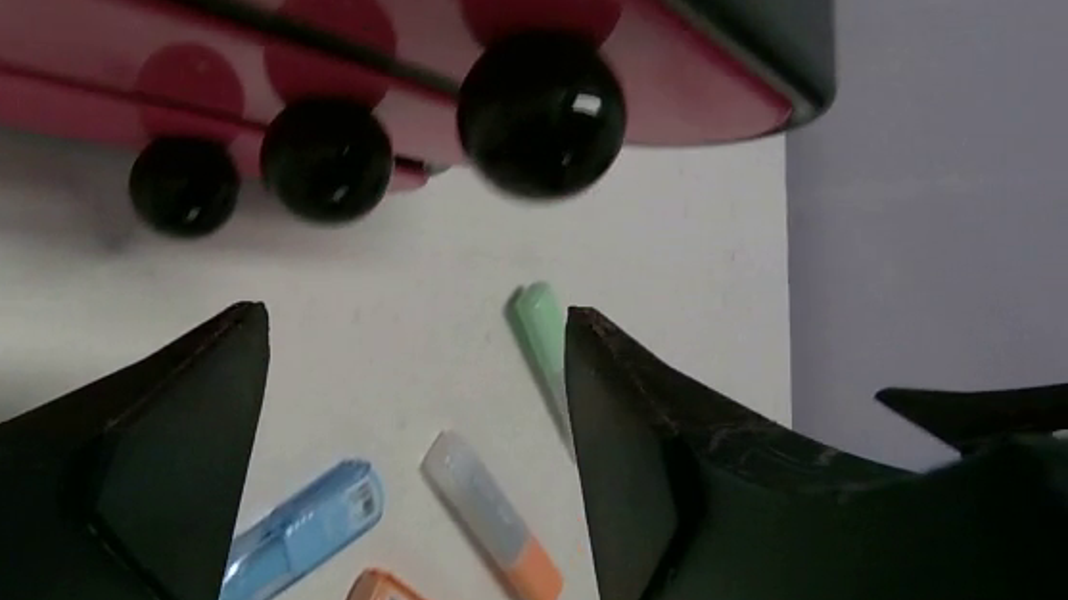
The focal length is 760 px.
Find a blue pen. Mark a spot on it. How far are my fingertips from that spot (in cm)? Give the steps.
Where the fingertips would meet: at (412, 322), depth ≈ 14.9 cm
Blue pen: at (336, 508), depth ≈ 27.7 cm
Ahead = object depth - fingertip depth = 27.7 - 14.9 = 12.8 cm
Right of the fingertips ≈ -3.3 cm
Down from the fingertips ≈ 8.4 cm
Total distance = √(ahead² + right² + down²) = √(12.8² + (-3.3)² + 8.4²) = 15.7 cm
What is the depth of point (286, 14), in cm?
12.4
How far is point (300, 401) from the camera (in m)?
0.284
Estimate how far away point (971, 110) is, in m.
0.723
